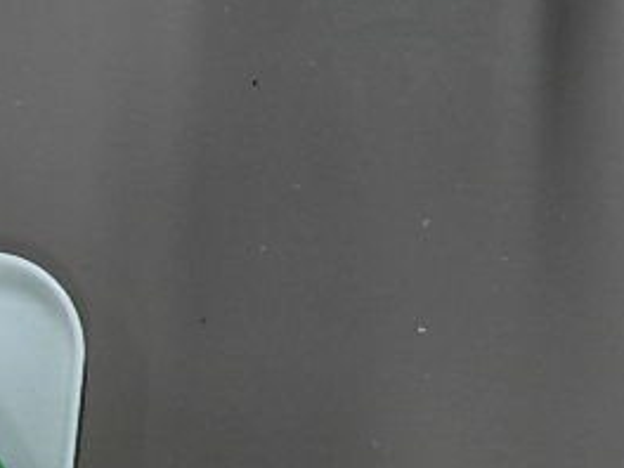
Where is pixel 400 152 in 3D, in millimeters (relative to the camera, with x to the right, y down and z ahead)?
(31, -28, 382)

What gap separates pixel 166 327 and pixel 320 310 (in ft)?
0.175

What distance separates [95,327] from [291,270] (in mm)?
71

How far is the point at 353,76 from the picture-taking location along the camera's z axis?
0.387m

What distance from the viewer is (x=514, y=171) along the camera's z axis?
0.380 metres

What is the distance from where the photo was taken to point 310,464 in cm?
36.6

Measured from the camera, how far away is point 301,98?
387mm

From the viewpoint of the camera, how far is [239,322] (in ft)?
1.230

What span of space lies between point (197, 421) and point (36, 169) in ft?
0.349

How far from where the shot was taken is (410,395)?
1.209 feet

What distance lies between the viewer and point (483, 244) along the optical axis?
0.376 meters

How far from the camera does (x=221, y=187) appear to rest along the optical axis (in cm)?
38.3

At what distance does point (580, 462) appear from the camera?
1.191 feet

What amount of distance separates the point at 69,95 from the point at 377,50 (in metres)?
0.111

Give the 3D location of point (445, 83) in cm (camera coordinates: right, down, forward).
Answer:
(4.7, -5.3, 38.5)

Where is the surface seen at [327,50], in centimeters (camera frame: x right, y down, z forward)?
(0.5, -6.5, 38.9)

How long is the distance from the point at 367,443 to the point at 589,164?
12.2 cm

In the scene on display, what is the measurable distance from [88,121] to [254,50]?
0.211ft
